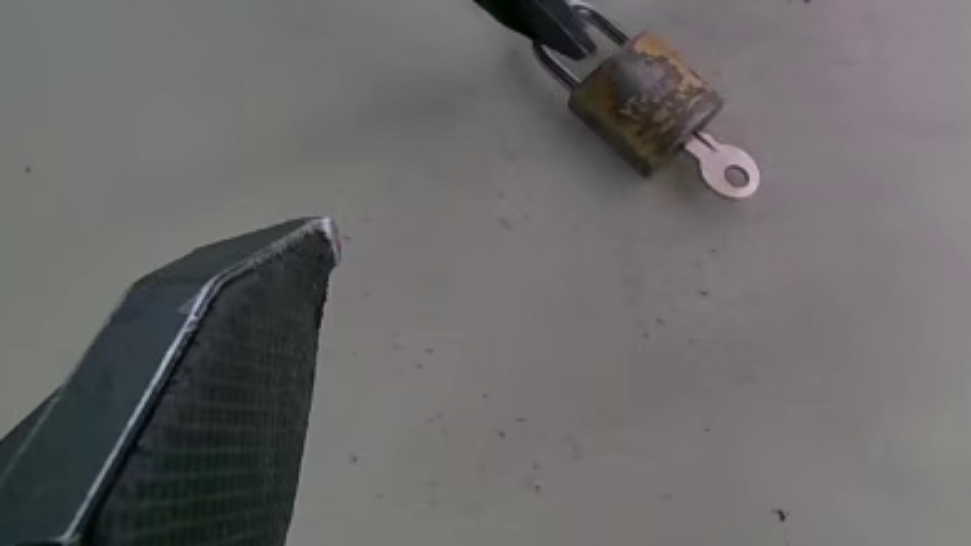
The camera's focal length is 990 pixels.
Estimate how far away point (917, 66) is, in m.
0.230
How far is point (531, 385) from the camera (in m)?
0.184
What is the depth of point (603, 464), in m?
0.178
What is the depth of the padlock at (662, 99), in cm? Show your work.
True span ~ 2.4 cm
Endpoints: (618, 150), (691, 68)
Apparent span = sqrt((691 - 618)**2 + (150 - 68)**2) = 110 px
Depth = focal length * true span / apparent span = 990 * 2.4 / 110 = 21.6 cm
